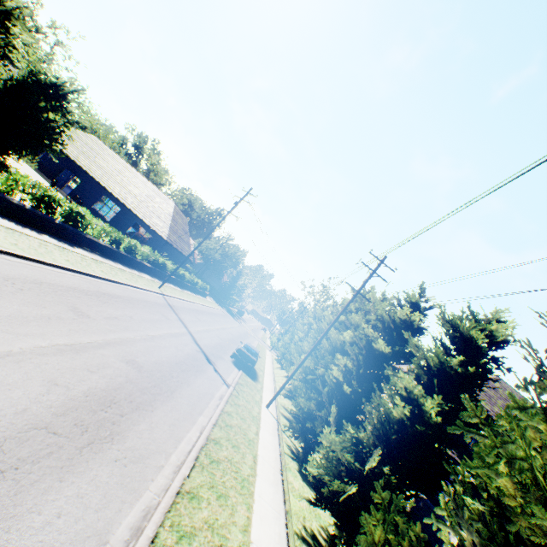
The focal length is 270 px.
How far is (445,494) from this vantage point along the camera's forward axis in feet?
15.1

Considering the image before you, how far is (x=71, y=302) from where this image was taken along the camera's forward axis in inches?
375

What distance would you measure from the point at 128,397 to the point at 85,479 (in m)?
2.84

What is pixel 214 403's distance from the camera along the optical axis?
11211mm

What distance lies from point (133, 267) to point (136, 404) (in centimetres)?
1773

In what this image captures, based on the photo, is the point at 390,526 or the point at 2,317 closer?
the point at 390,526

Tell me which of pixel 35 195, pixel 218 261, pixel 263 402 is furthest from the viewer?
pixel 218 261

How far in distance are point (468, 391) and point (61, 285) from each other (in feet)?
48.2

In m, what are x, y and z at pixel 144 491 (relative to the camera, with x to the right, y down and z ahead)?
(-2.47, 4.15, 5.21)

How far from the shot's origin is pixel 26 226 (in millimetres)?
12430

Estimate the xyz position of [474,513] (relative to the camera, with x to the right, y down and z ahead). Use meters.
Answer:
(3.14, 3.75, 4.27)

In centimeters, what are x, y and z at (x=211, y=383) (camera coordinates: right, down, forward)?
(-296, 524, 1305)

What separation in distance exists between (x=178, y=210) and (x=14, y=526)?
37253mm

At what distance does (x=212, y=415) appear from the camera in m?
10.1

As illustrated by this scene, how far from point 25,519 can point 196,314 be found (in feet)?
76.7

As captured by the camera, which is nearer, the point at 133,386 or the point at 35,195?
the point at 133,386

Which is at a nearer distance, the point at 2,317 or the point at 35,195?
the point at 2,317

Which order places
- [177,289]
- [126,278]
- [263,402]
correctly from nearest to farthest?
[263,402], [126,278], [177,289]

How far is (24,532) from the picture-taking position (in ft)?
11.2

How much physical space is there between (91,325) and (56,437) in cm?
508

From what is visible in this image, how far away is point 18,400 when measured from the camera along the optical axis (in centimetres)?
488

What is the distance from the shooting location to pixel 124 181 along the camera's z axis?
1334 inches

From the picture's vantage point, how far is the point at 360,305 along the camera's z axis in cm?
2067
